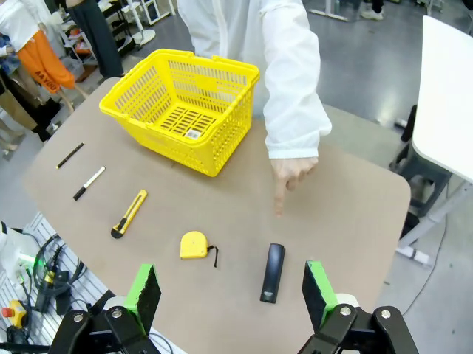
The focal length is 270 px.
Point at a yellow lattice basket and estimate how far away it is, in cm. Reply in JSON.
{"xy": [214, 151], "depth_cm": 55.9}
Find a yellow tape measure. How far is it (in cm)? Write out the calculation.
Location: (195, 245)
Opposite edges: (197, 258), (203, 234)
Apparent span = √((203 - 197)² + (258 - 234)²) = 25 px
Physical span ≈ 5.6 cm
Depth = focal length × physical span / apparent span = 270 × 5.6 / 25 = 60.5 cm
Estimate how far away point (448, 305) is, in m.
1.062
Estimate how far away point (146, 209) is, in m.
0.681
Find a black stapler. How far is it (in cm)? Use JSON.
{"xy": [273, 272], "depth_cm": 50.2}
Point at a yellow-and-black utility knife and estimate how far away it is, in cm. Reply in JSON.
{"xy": [129, 214], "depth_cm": 66.3}
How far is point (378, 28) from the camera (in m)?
2.170
